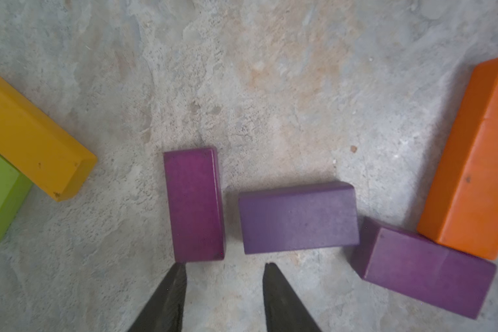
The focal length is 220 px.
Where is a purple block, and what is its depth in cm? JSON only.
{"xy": [299, 217], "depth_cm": 11.2}
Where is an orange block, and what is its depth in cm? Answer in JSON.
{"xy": [482, 158], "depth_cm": 10.3}
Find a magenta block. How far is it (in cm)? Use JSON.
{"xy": [194, 205], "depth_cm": 11.6}
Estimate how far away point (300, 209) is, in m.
0.11
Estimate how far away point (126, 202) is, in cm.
13.3
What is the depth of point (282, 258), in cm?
12.8
